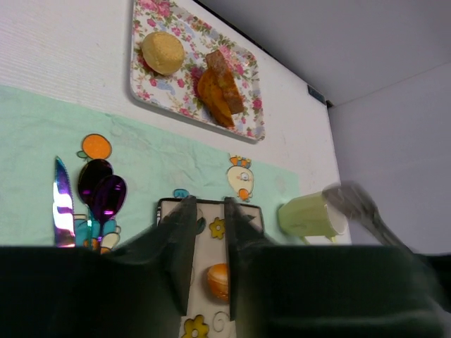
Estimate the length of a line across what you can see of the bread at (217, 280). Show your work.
Actual size ≈ 4.4 cm
Opposite edges: (217, 264), (218, 298)
Apparent size = √((218 − 217)² + (298 − 264)²) = 34 px
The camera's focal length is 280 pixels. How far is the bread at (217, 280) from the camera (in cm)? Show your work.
Distance = focal length × actual size / apparent size = 280 × 4.4 / 34 = 36.2 cm
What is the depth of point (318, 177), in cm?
72.7
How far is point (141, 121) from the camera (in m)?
0.390
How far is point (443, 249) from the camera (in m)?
0.675
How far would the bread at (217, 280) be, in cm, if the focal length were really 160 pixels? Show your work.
Distance = focal length × actual size / apparent size = 160 × 4.4 / 34 = 20.7 cm
